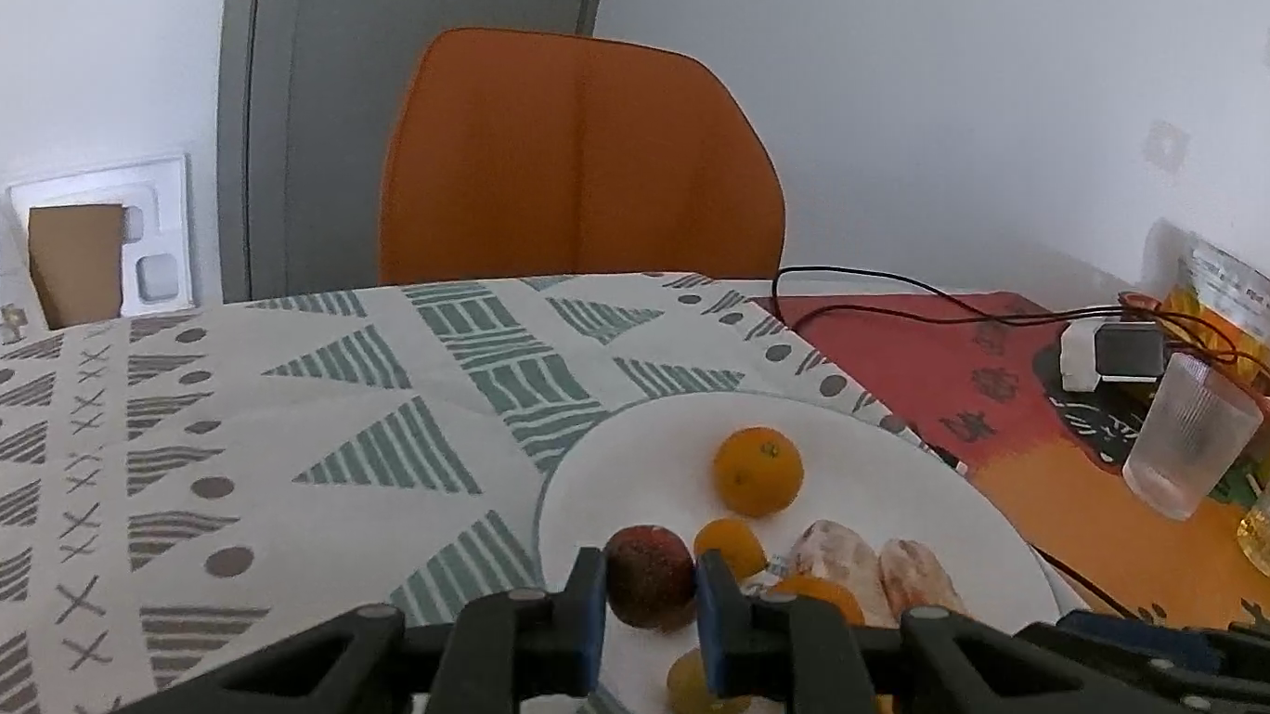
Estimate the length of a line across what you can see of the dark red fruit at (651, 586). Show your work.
True span ≈ 2.3 cm
Edges: (646, 525), (655, 629)
Apparent span = sqrt((655 - 646)^2 + (629 - 525)^2) = 104 px
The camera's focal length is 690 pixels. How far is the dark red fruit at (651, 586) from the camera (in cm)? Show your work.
Distance from the camera = focal length * true span / apparent span = 690 * 2.3 / 104 = 15.3 cm
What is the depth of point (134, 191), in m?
1.112
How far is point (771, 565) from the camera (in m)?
0.274
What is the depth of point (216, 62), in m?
1.098
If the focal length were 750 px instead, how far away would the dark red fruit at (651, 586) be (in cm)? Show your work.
Distance from the camera = focal length * true span / apparent span = 750 * 2.3 / 104 = 16.6 cm
